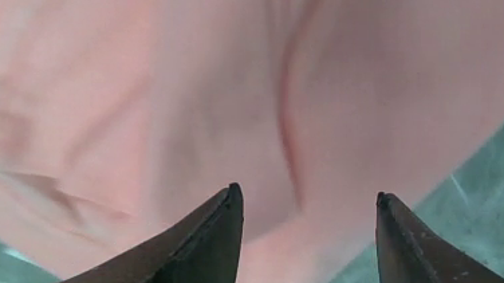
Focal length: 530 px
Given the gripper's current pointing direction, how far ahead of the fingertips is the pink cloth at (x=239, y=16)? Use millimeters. 71
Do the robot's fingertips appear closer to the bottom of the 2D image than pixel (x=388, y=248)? no
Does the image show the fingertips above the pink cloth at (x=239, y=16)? no
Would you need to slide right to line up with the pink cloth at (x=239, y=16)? no
